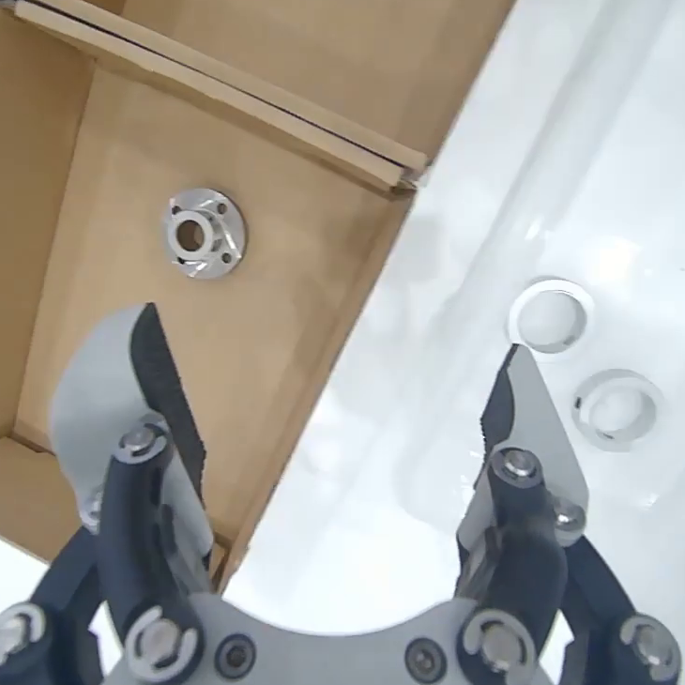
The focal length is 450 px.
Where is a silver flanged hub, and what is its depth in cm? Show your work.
Location: (205, 226)
Endpoints: (205, 188), (205, 278)
Apparent span = 278 - 188 = 90 px
Actual span ≈ 5.5 cm
Distance = focal length · actual span / apparent span = 450 · 5.5 / 90 = 27.5 cm
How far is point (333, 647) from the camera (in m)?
0.058
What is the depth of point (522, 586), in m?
0.069
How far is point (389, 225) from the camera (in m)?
0.223
